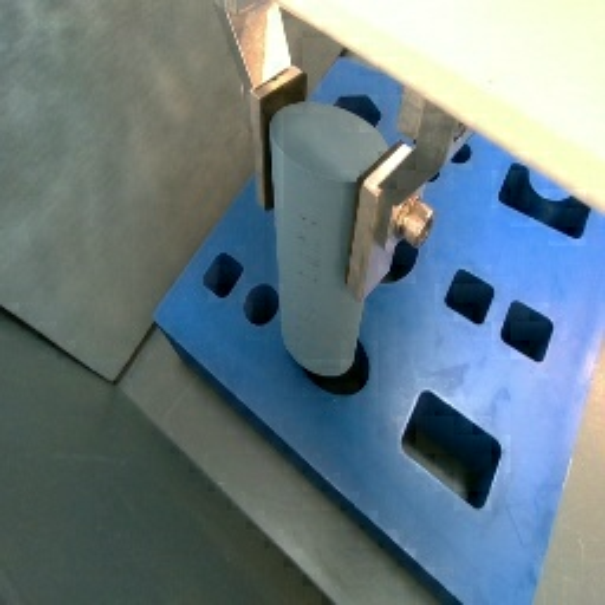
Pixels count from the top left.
* **range to pixel column 126, row 268 (centimeters):** 28
* **the board at column 282, row 355 depth (centimeters):** 22
* **larger camera distance pixel column 433, row 495 or pixel column 410, row 362:** pixel column 410, row 362
